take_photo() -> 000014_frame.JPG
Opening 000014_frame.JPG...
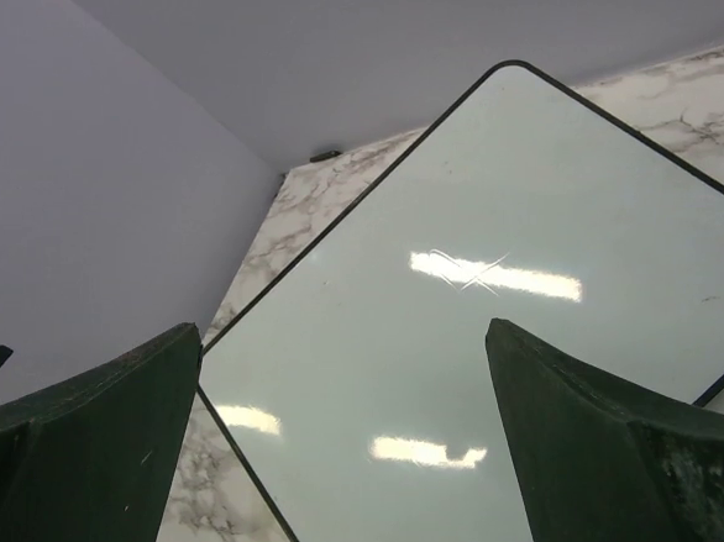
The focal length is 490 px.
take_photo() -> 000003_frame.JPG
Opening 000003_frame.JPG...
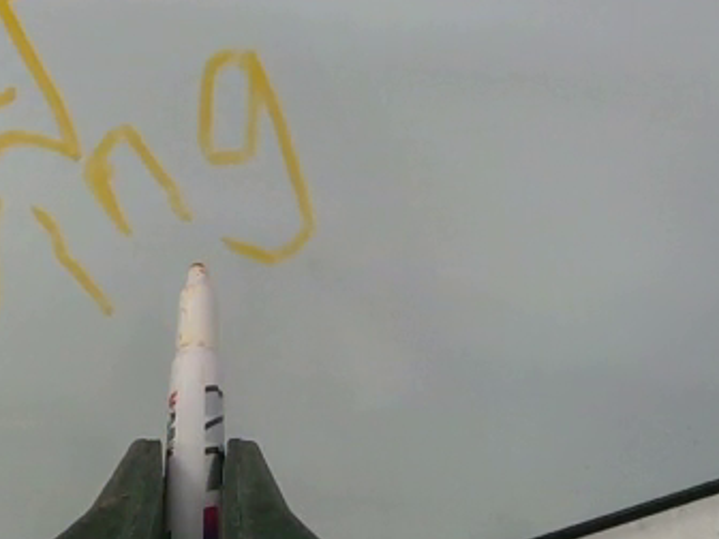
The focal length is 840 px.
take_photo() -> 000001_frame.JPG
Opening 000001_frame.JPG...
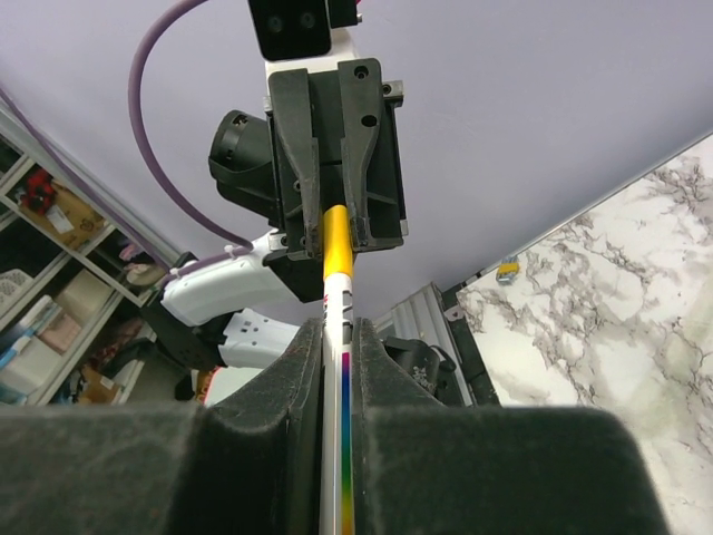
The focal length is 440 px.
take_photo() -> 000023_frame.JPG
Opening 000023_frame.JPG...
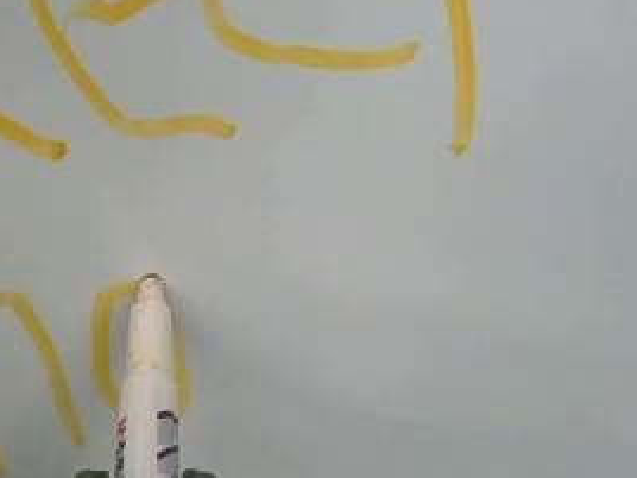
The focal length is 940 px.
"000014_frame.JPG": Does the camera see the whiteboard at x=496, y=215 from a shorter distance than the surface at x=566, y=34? Yes
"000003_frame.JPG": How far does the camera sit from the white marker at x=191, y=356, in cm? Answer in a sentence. It's 15.7 cm away.
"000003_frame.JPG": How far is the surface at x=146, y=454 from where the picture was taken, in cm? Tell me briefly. Roughly 13.3 cm from the viewpoint.
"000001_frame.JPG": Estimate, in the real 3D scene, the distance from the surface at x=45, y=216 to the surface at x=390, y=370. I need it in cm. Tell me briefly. 245.2 cm
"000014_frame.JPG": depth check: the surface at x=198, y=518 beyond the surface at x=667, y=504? Yes
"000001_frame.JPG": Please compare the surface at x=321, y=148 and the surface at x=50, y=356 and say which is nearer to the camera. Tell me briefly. Looks like the surface at x=321, y=148.
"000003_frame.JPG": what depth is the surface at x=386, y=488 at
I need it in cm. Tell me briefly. Roughly 27.1 cm from the viewpoint.
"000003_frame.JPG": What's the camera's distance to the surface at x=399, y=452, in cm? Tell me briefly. Close to 26.6 cm.
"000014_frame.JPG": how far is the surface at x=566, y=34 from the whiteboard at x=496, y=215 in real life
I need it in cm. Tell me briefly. 30.0 cm or so.
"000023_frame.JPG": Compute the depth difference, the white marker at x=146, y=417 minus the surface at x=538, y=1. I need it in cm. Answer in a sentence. I'd say -2.7 cm.
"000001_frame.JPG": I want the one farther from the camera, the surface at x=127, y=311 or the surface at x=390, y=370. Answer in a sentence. My answer is the surface at x=127, y=311.
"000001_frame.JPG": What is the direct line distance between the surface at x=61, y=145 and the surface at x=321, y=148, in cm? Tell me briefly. Looks like 58.7 cm.
